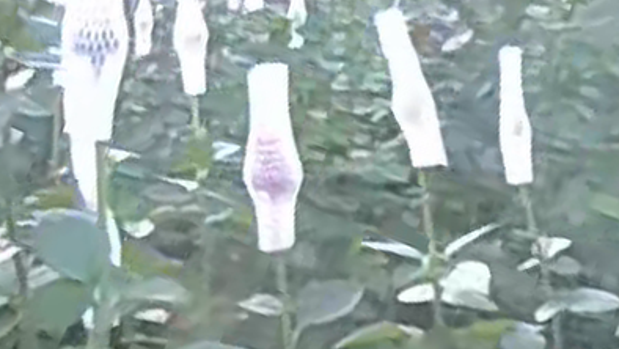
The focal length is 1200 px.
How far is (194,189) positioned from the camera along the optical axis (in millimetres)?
967

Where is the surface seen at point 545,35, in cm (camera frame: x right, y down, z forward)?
(35.5, -20.9, 182.1)

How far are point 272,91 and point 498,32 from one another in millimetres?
1344

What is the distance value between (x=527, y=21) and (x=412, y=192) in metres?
0.363

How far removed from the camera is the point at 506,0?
74.92 inches

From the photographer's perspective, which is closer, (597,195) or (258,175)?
(258,175)

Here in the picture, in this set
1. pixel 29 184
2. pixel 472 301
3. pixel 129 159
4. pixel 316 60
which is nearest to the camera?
pixel 29 184

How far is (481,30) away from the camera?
1897mm

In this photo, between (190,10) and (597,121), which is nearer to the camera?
(190,10)

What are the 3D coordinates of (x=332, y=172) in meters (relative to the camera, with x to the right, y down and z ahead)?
(0.037, -0.004, 1.964)

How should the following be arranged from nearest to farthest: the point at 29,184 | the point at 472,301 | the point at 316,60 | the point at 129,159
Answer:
the point at 29,184, the point at 472,301, the point at 129,159, the point at 316,60

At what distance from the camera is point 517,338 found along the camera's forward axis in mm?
874

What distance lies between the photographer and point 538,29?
181.5 centimetres

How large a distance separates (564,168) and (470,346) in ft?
3.582

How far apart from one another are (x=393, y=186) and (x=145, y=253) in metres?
1.091

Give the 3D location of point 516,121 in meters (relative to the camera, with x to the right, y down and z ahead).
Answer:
(0.148, -0.038, 0.871)

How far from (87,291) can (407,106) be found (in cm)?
31.3

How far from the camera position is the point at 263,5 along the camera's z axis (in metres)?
1.767

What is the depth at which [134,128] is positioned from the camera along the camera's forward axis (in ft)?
3.126

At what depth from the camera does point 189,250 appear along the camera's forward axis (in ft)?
3.158

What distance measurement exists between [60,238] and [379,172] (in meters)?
1.530

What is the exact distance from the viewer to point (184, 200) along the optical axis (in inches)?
37.74
